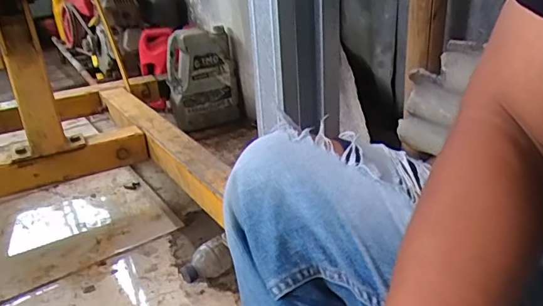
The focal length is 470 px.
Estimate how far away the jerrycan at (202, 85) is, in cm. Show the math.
Opposite edges: (198, 28), (198, 130)
Physical span ~ 32.6 cm
Span in the image = 130 - 28 = 102 px
Depth = focal length * physical span / span in the image = 470 * 32.6 / 102 = 150.2 cm
